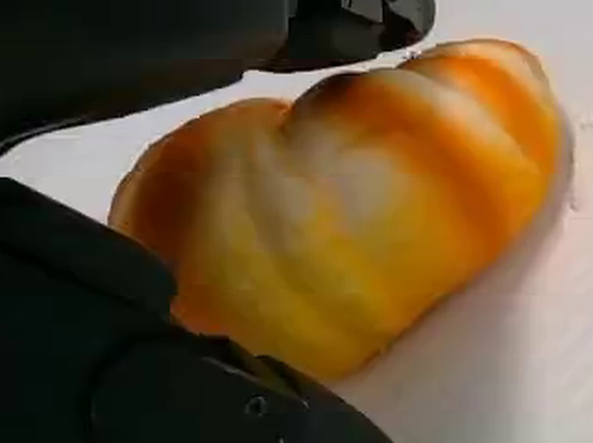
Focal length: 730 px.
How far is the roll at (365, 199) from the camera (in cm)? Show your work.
True size ≈ 5.0 cm
Edges: (295, 100), (439, 303)
Size in the image = √((439 − 295)² + (303 − 100)²) = 249 px
Distance = focal length × true size ÷ size in the image = 730 × 5.0 ÷ 249 = 14.7 cm
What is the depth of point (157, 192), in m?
0.136
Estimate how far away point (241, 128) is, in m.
0.140
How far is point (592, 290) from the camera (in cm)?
13.9
